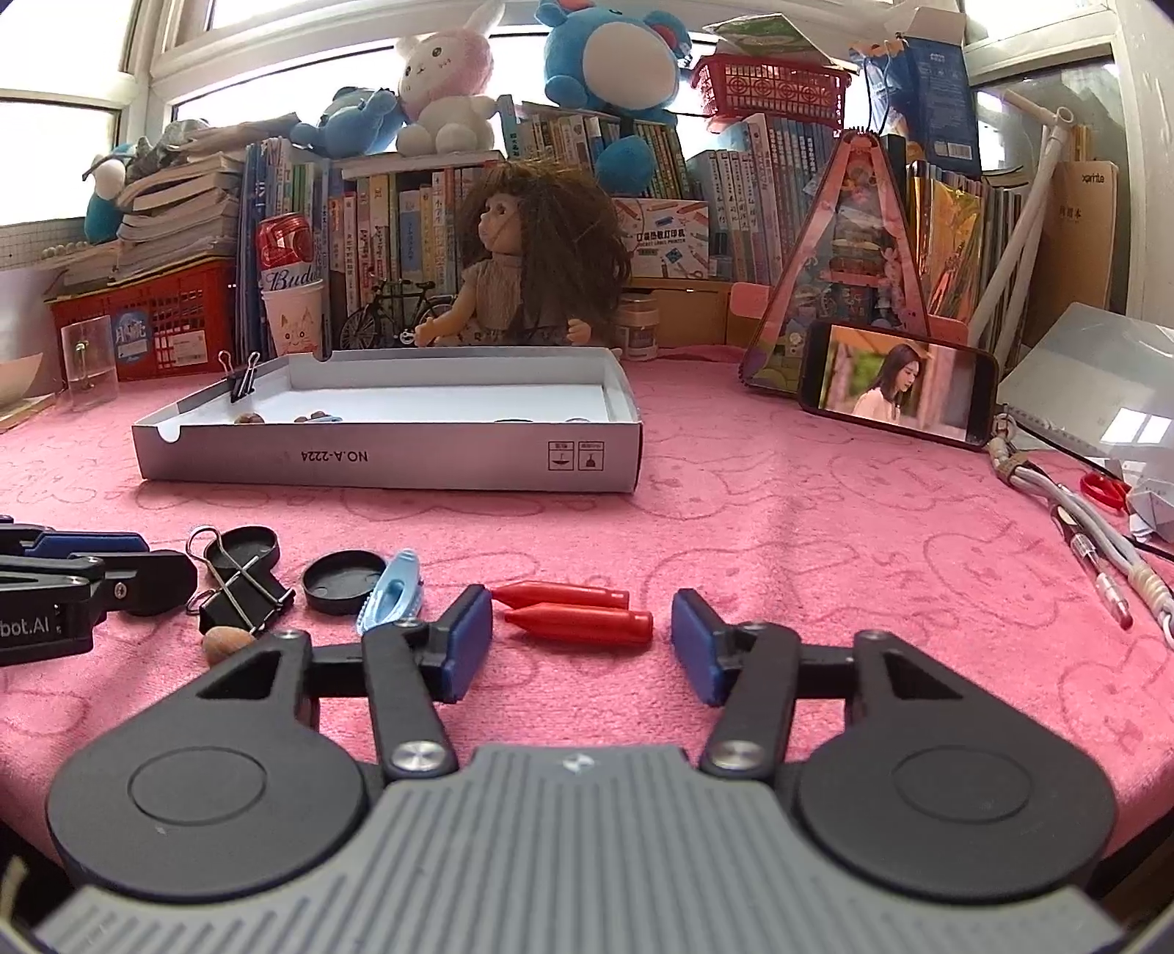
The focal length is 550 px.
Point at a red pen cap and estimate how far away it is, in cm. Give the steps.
Position in the image: (548, 621)
Opposite edges: (504, 619), (652, 629)
Size in pixels = √((652 - 504)² + (629 - 619)²) = 148 px
Physical size ≈ 4.6 cm
Depth = focal length · physical size / size in pixels = 550 · 4.6 / 148 = 17.1 cm
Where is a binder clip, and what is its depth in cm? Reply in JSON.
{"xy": [246, 601], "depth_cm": 15.6}
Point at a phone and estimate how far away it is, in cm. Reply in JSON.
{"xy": [899, 382], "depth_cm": 37.6}
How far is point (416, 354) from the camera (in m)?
0.460
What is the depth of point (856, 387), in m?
0.395
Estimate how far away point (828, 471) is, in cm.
29.8
